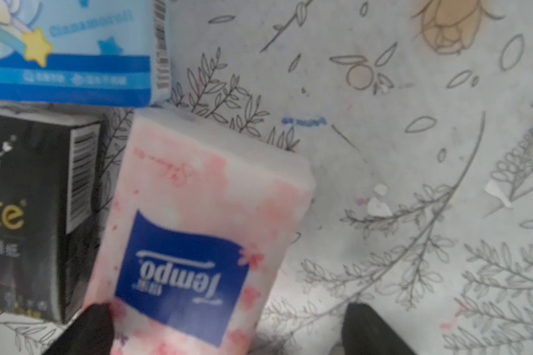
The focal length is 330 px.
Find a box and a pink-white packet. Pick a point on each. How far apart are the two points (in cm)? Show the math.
Box: pixel (17, 152), depth ~ 9.8 cm
Pink-white packet: pixel (213, 193), depth ~ 8.7 cm
Difference in the image plane ~ 6.0 cm
Depth difference = 9.8 - 8.7 = 1.1 cm
Straight-line distance = sqrt(difference in the image plane**2 + depth difference**2) = sqrt(6.0**2 + 1.1**2) = 6.1 cm
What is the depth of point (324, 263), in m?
0.114
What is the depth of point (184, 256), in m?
0.090
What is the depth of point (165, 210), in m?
0.089
